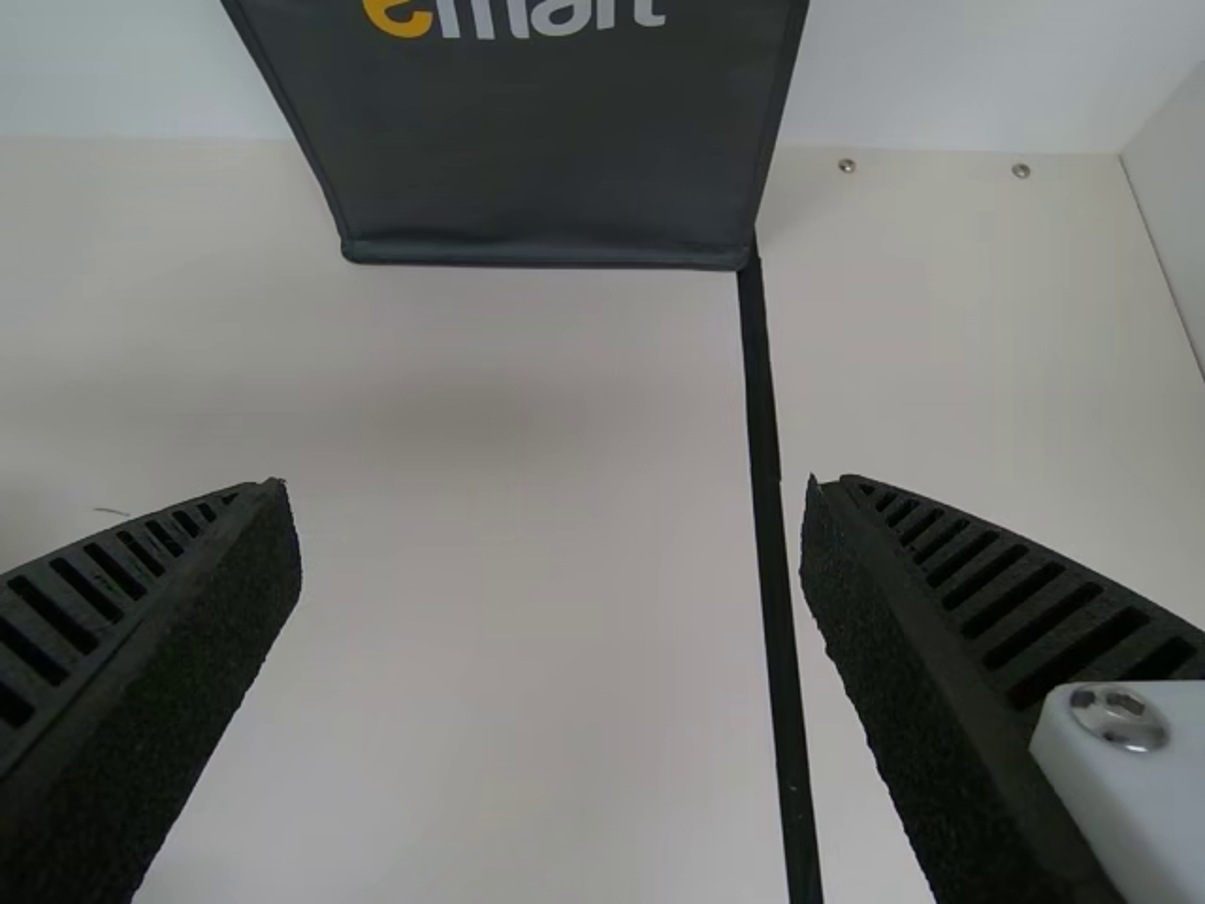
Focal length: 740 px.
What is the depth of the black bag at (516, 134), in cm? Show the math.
True size ≈ 28.6 cm
Edges: (296, 134), (774, 134)
Size in the image = 774 - 296 = 478 px
Distance from the camera = focal length * true size / size in the image = 740 * 28.6 / 478 = 44.3 cm
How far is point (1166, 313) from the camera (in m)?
0.527
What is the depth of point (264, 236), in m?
0.546
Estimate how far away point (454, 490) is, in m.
0.463
